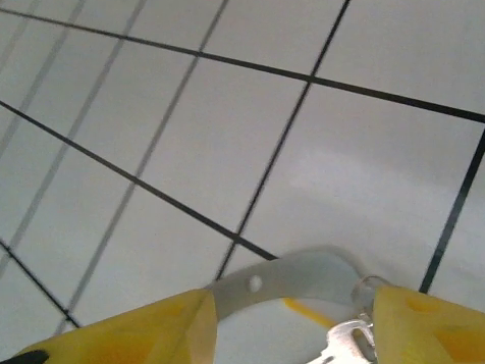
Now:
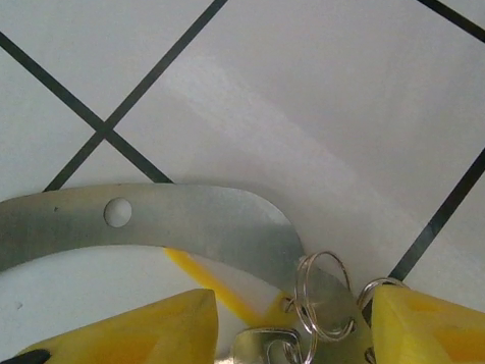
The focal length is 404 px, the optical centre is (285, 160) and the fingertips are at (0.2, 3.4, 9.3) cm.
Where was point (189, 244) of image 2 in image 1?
[295, 292]
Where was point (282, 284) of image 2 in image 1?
[352, 303]
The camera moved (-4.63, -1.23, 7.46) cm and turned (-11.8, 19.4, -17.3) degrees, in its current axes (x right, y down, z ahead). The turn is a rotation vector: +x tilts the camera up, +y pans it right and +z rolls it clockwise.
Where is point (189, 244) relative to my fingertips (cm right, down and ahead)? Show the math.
Same point in image 1: (295, 292)
Lens distortion: small
Corrected for the turn = (295, 292) rotated by (11.8, -19.4, 17.3) degrees = (129, 186)
Shift in x = 129 - 189 = -60 px
Pixels from centre = 129 - 285 = -156 px
Depth = (focal length * move right - pixels from centre * move ahead) / shift = (404 * (-4.63) - (-156) * 7.46) / (-60) = (-1870.52 - (-1163.76)) / (-60) = -706.76 / (-60) = 11.8 cm
Right of the camera = (x - centre x) * depth / focal length = (189 - 285) * 11.8 / 404 = -2.8 cm
Down from the camera = (y - centre y) * depth / focal length = (244 - 160) * 11.8 / 404 = 2.5 cm
Offset = (right, down, depth) - fingertips = (-2.8, 2.5, 11.8) - (0.2, 3.4, 9.3) = (-3.0, -0.9, 2.5) cm
Between the fingers? no
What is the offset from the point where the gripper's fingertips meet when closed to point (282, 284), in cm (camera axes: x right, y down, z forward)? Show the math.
Same point in image 1: (352, 303)
Lens distortion: small
Corrected for the turn = (352, 303) rotated by (11.8, -19.4, 17.3) degrees = (184, 209)
Shift in x = 184 - 282 = -98 px
Pixels from centre = 184 - 285 = -101 px
Depth = (focal length * move right - pixels from centre * move ahead) / shift = (404 * (-4.63) - (-101) * 7.46) / (-98) = (-1870.52 - (-753.46)) / (-98) = -1117.06 / (-98) = 11.4 cm
Right of the camera = (x - centre x) * depth / focal length = (282 - 285) * 11.4 / 404 = -0.1 cm
Down from the camera = (y - centre y) * depth / focal length = (284 - 160) * 11.4 / 404 = 3.5 cm
Offset = (right, down, depth) - fingertips = (-0.1, 3.5, 11.4) - (0.2, 3.4, 9.3) = (-0.3, 0.1, 2.1) cm
Between the fingers? no
